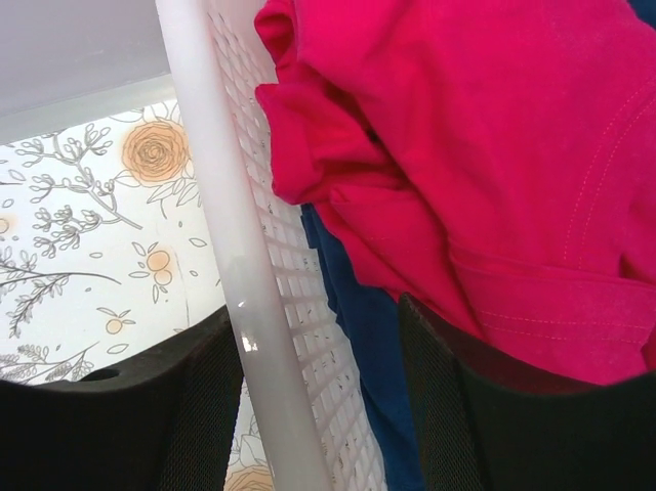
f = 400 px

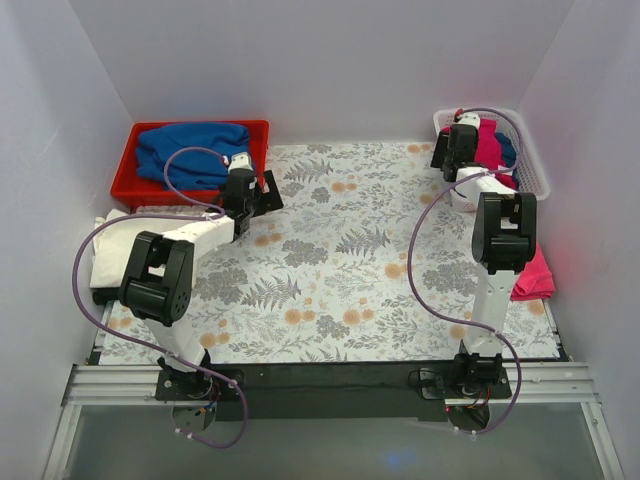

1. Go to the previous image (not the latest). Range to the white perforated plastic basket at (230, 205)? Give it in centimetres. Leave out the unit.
11.2
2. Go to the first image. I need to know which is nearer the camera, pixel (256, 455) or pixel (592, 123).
pixel (592, 123)
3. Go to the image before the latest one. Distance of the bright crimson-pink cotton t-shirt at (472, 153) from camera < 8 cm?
no
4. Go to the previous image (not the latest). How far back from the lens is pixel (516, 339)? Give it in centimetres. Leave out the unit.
13.5
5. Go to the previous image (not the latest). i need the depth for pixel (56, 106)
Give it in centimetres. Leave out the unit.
23.7
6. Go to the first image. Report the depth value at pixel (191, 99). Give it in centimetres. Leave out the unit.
11.7
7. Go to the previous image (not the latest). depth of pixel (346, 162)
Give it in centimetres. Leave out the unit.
15.6
